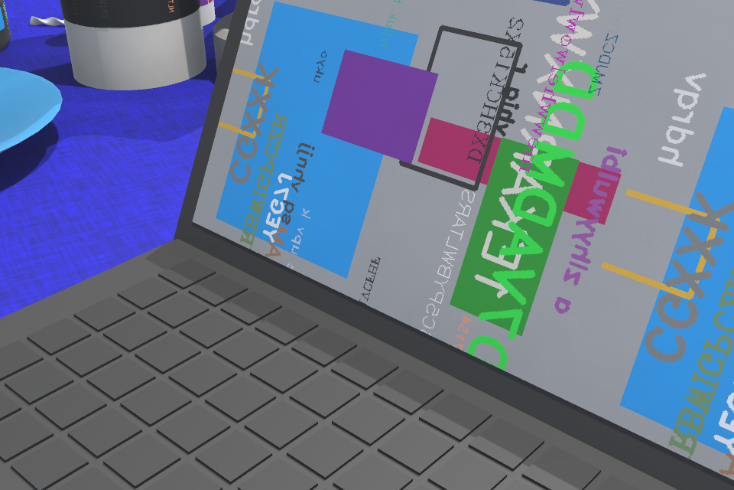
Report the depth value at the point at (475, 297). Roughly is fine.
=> 31 cm
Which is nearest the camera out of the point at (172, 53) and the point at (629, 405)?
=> the point at (629, 405)
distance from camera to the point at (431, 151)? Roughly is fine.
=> 32 cm
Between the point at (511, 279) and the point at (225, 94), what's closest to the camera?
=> the point at (511, 279)
